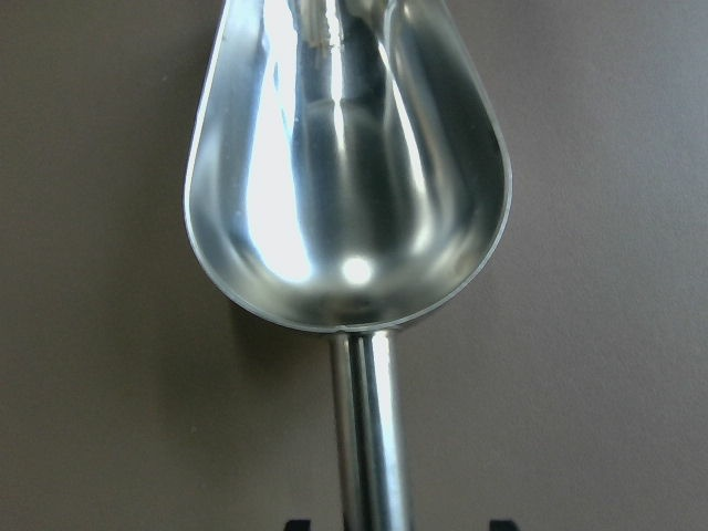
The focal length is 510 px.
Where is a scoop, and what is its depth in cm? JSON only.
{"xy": [347, 190], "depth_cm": 17.7}
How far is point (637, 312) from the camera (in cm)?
18.2
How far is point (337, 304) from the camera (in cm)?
15.9
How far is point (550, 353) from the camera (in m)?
0.181
